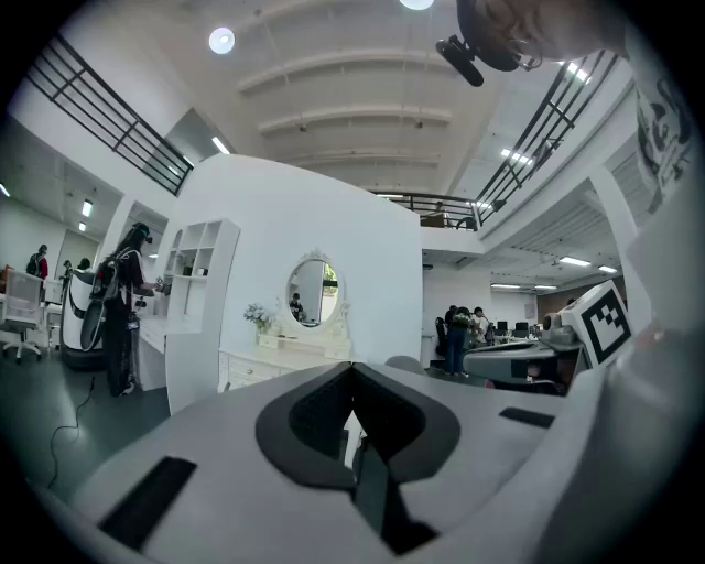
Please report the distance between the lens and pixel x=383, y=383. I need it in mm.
~79 millimetres.

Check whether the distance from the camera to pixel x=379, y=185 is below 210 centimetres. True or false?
False.

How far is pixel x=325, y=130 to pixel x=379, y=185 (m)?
~2.317 metres.

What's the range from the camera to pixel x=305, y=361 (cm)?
~96.3 centimetres.

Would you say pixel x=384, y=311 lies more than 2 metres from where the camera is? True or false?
False.

